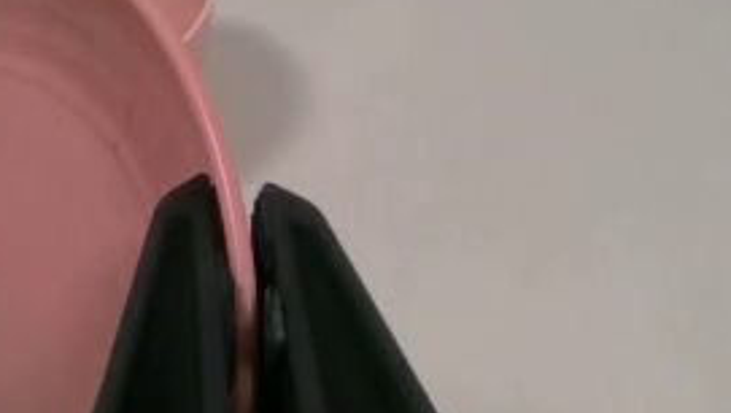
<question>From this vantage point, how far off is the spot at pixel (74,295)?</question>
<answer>About 14.3 cm.</answer>
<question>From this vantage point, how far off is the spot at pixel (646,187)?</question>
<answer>About 41.4 cm.</answer>
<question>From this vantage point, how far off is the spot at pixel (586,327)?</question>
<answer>About 36.3 cm.</answer>
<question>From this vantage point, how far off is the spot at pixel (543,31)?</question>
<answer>About 49.1 cm.</answer>
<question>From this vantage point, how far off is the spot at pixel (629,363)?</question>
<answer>About 35.0 cm.</answer>
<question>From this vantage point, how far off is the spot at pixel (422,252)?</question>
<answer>About 38.9 cm.</answer>
